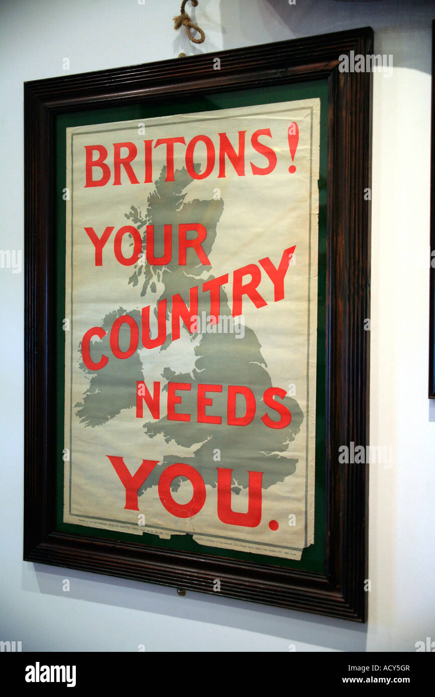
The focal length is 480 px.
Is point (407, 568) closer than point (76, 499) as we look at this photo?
Yes

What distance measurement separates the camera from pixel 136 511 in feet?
4.14

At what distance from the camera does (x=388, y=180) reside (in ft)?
3.58

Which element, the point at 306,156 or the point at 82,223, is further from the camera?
the point at 82,223

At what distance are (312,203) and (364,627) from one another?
979mm

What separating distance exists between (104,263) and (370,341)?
71 cm

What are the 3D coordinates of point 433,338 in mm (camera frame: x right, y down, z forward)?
(469, -22, 1054)

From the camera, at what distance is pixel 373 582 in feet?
3.61

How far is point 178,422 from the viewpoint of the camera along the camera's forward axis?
1228 millimetres

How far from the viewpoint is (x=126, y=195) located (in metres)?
1.27

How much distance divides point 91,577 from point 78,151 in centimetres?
117

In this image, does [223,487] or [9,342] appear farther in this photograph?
[9,342]

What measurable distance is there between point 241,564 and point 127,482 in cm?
36

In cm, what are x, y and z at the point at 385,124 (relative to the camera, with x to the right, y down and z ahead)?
(38, -51, 109)

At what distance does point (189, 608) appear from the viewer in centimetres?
124

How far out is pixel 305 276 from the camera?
1.13 metres

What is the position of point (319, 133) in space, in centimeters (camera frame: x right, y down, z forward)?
(23, -49, 111)

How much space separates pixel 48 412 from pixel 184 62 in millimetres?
982

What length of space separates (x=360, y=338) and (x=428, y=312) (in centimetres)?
16

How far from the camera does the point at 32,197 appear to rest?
137 cm

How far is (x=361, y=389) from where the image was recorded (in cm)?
109
